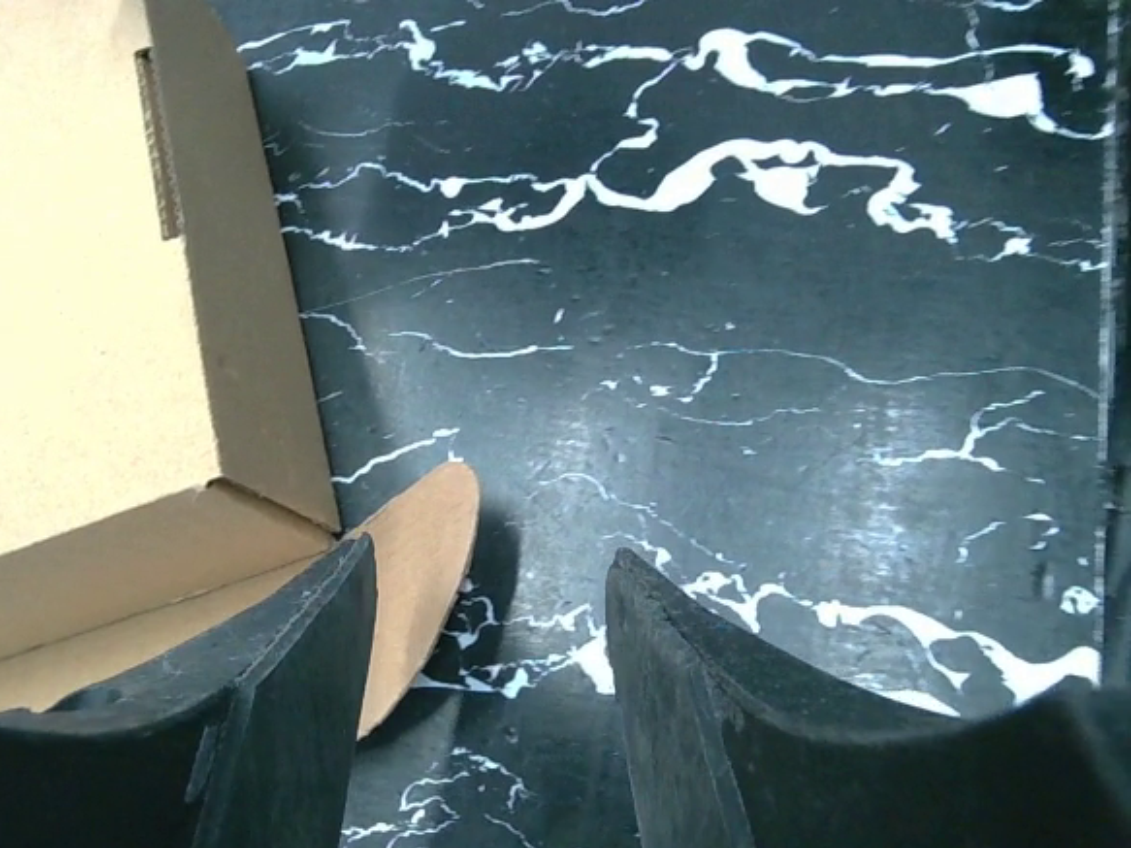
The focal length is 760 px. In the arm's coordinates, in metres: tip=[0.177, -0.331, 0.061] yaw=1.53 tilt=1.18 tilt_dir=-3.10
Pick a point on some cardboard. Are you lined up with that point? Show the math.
Cardboard: at (111, 466)
Going straight down, the gripper lands at: (528, 601)
Error right in the picture ≈ -0.077 m
Error up in the picture ≈ 0.021 m
Picture right, in the arm's axes = (cos(yaw), sin(yaw)) = (cos(1.53), sin(1.53)) = (0.041, 0.999)
Picture up, in the arm's axes = (-sin(yaw), cos(yaw)) = (-0.999, 0.041)
Move = error right · picture right + error up · picture up = -0.077 · (0.041, 0.999) + 0.021 · (-0.999, 0.041) = (-0.024, -0.076) m
New position = tip + move = (0.177, -0.331) + (-0.024, -0.076) = (0.153, -0.407) m
Distance to move = √((-0.024)² + (-0.076)²) = 0.080 m
Lined up (within 0.02 m)? 0.080 ≥ 0.02, so no
